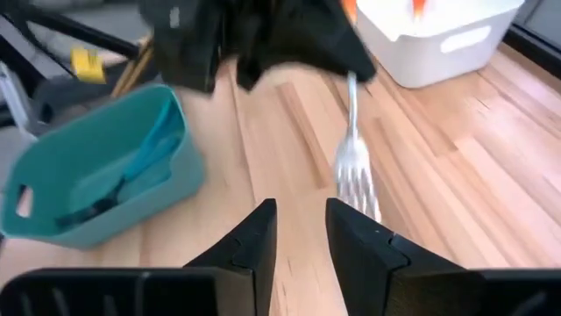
[request] Which one is more distant from the lens: the white tray at (443, 39) or the point at (384, 42)?
[reply] The point at (384, 42).
[request] Which one is more distant from the lens: the wooden table at (456, 193) or the teal tray at (53, 167)?
[reply] The teal tray.
[request] Which one is more distant from the lens: the point at (505, 19) or the point at (195, 45)?
[reply] The point at (505, 19).
[request] Which one is more distant from the lens: the point at (136, 156) or the point at (534, 187)?
[reply] The point at (136, 156).
[request] Which one is more distant from the lens: the point at (176, 13) or the point at (184, 237)?
[reply] The point at (184, 237).
[request] Please compute the straight-line distance between the white tray at (443, 39) and the wooden table at (456, 193). [centimeters]
[reply] 17.4 cm.
